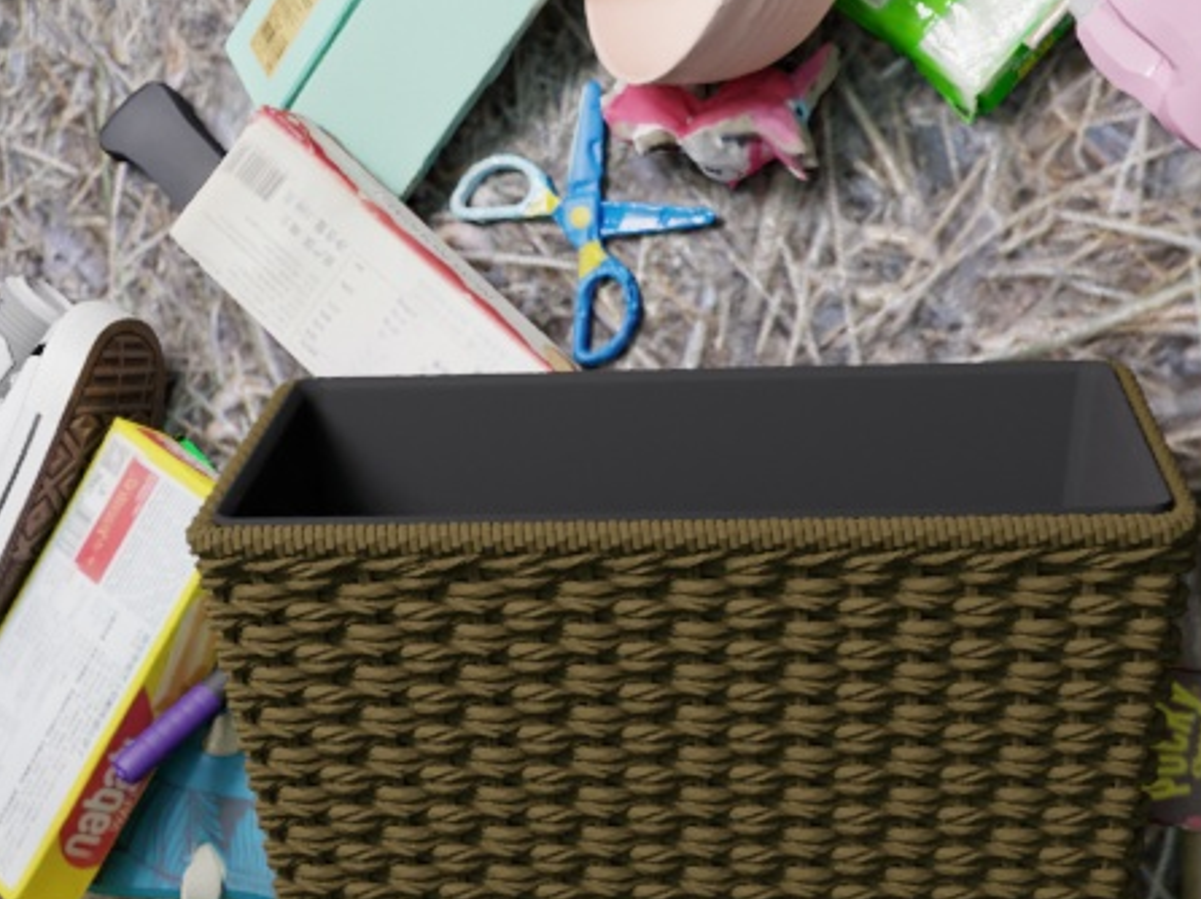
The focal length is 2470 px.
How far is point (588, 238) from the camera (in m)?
1.070
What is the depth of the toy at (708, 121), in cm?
104.1
